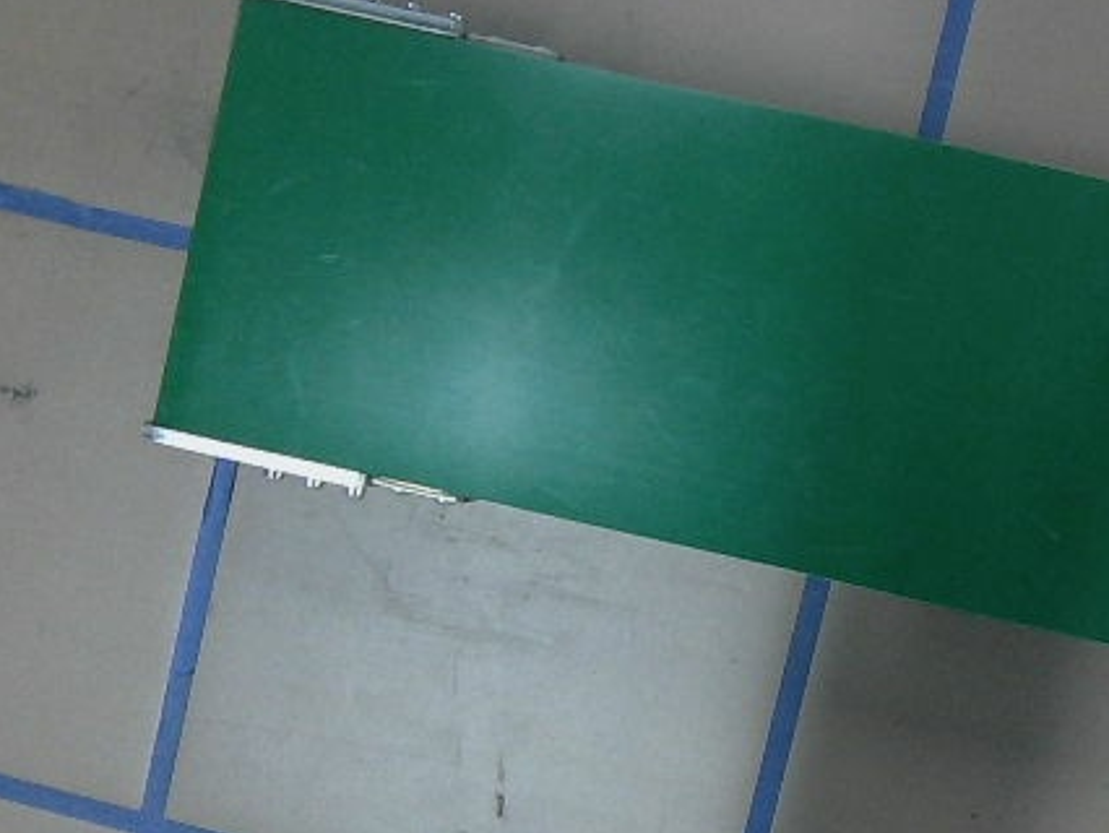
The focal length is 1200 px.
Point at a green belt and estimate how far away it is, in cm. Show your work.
Position in the image: (909, 399)
Opposite edges: (842, 578), (936, 143)
Size in the image = sqrt((936 - 842)**2 + (578 - 143)**2) = 445 px
Actual size ~ 14.7 cm
Distance from the camera = focal length * actual size / size in the image = 1200 * 14.7 / 445 = 39.6 cm
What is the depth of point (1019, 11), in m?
0.46
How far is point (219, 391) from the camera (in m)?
0.41
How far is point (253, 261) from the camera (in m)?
0.41
